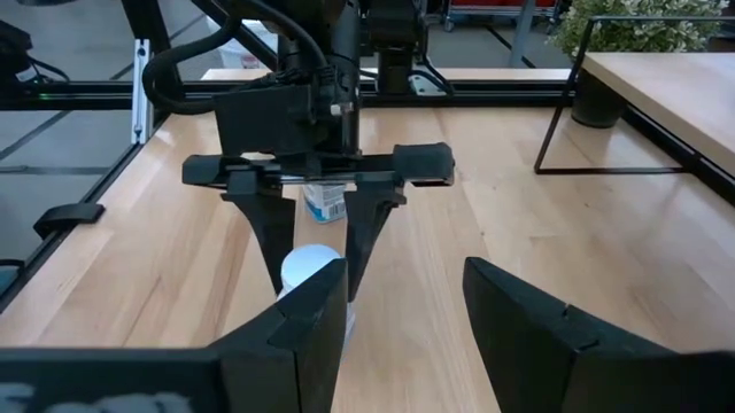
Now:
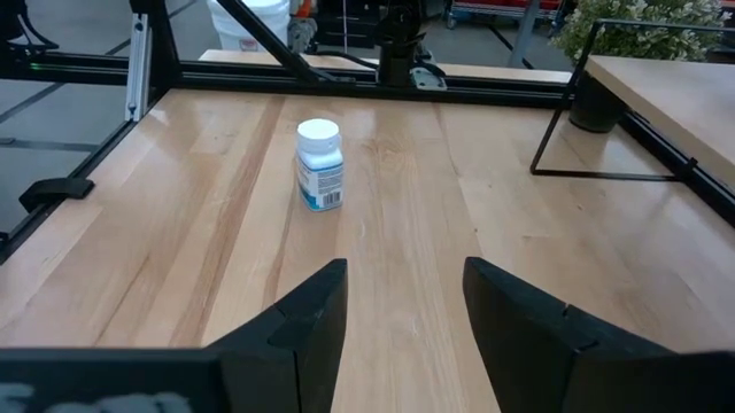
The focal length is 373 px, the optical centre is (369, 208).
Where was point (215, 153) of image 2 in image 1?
hidden
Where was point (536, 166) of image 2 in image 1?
[540, 166]
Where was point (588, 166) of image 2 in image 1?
[593, 163]
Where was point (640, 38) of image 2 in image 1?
[637, 32]
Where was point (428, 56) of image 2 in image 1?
[426, 62]
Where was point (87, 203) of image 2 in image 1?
[99, 227]
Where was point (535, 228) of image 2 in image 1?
[543, 228]
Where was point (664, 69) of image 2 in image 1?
[663, 62]
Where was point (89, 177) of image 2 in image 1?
[99, 201]
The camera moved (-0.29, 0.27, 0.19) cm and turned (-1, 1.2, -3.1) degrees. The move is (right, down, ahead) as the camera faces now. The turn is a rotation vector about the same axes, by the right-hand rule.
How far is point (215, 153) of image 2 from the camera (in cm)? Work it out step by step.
Same point in image 1: hidden, so can't triangulate
Estimated depth ~ 45.8 cm
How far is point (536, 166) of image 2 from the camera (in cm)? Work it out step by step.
Same point in image 1: (540, 166)
Lens distortion: small
Corrected for the turn = (540, 166) rotated by (1, -1.2, 3.1) degrees = (533, 169)
Shift in x = 533 - 536 = -3 px, too small to triangulate
Estimated depth ~ 48.0 cm
